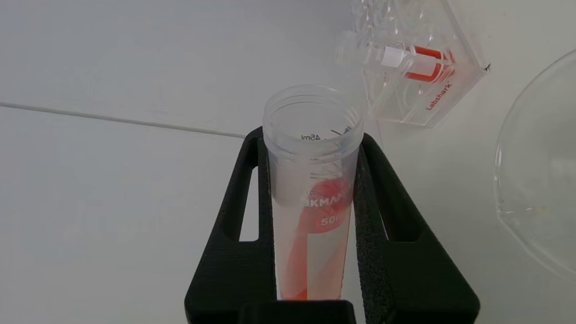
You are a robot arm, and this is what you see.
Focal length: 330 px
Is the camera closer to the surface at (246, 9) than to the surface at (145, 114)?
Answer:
nope
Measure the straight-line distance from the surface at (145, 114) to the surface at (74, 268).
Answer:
around 178 millimetres
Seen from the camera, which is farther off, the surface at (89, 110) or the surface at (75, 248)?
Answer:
the surface at (89, 110)
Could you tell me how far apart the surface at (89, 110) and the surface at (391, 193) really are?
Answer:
around 375 millimetres
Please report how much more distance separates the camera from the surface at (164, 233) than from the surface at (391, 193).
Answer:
around 232 millimetres
